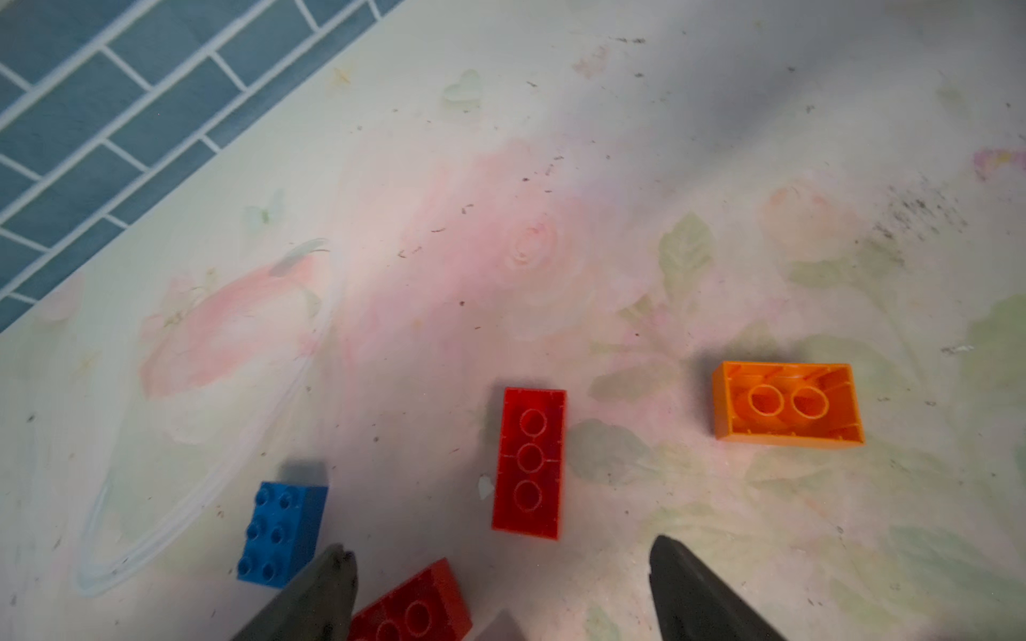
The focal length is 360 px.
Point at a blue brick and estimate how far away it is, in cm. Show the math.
Pixel: (283, 528)
Opposite edges: (248, 525), (316, 541)
Span in the image = sqrt((316 - 248)**2 + (541 - 525)**2) = 70 px
True span ~ 3.7 cm
Depth = focal length * true span / span in the image = 360 * 3.7 / 70 = 19.0 cm
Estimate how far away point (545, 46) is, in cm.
28.4
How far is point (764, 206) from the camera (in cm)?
20.3
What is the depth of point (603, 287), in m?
0.211
